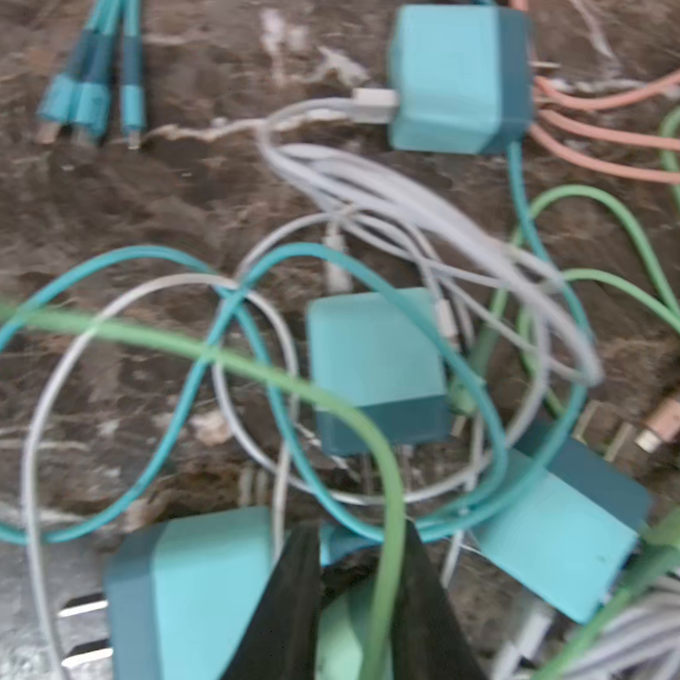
The mint plug at pixel <346, 646> is located 0.054m from the end effector's fingertips.
